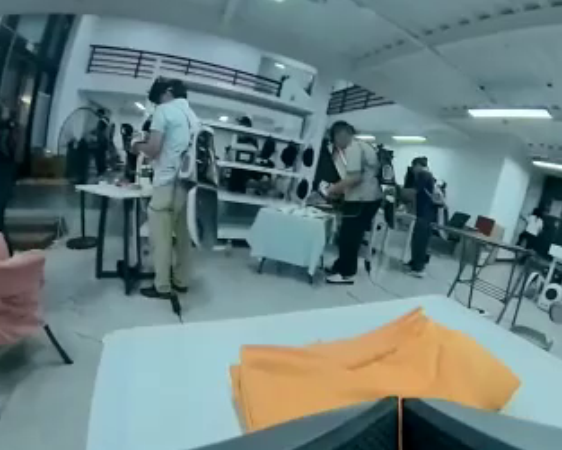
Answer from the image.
What depth would a depth sensor at the camera report for point (198, 269)?
[A] 0.73 meters
[B] 2.71 meters
[C] 1.41 meters
B
Out of point (282, 255) and point (286, 51), which one is the farther away?
[A] point (282, 255)
[B] point (286, 51)
B
How long would a straight line from point (282, 255) to point (286, 51) be?
[A] 2.12 meters
[B] 6.22 meters
[C] 3.04 meters
[D] 4.35 meters
C
Do you think point (444, 364) or point (514, 86) is closer to the camera?
[A] point (444, 364)
[B] point (514, 86)
A
